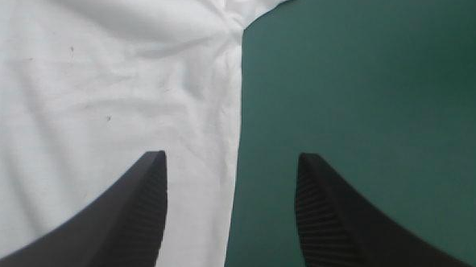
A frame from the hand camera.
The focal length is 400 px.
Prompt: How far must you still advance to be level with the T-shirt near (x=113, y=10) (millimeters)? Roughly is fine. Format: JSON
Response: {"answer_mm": 171}

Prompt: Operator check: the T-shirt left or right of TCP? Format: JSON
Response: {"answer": "left"}

